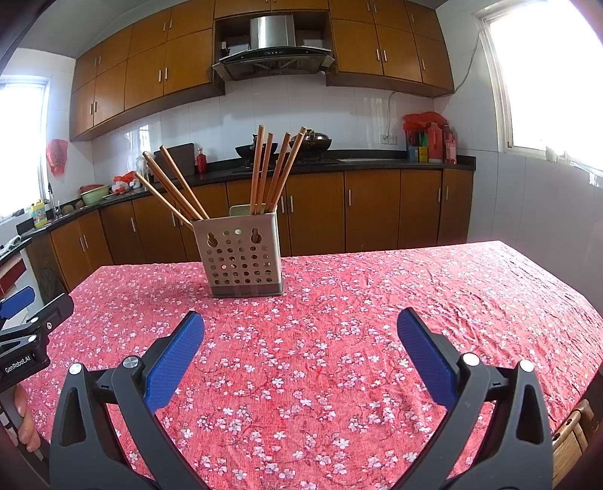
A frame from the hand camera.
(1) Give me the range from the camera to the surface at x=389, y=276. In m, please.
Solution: 0.42
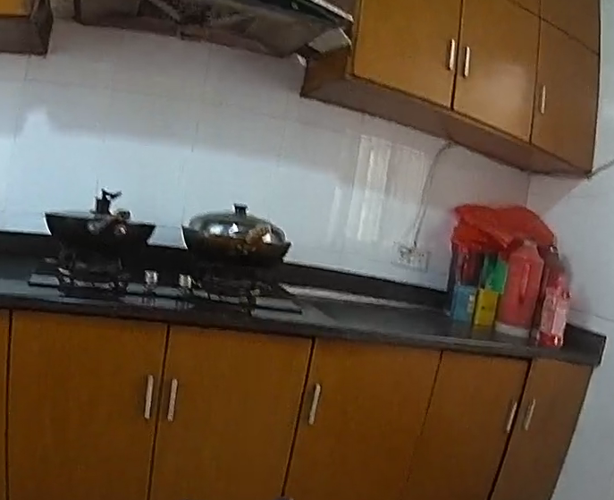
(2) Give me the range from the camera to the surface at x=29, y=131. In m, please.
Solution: 1.61
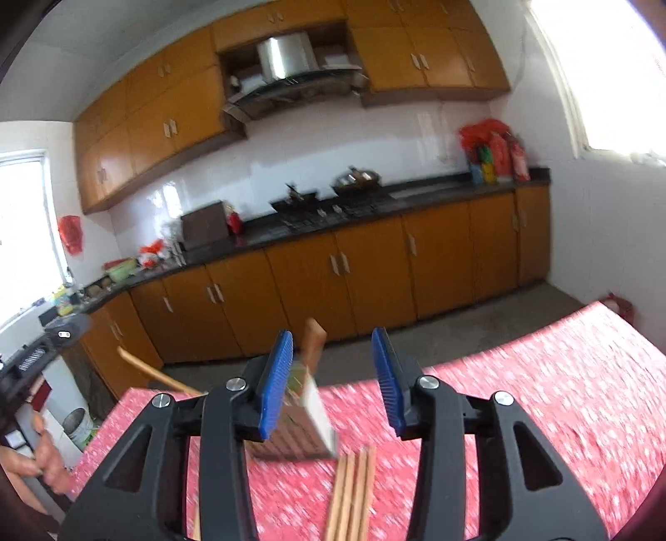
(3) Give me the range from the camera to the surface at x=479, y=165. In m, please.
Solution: 1.56
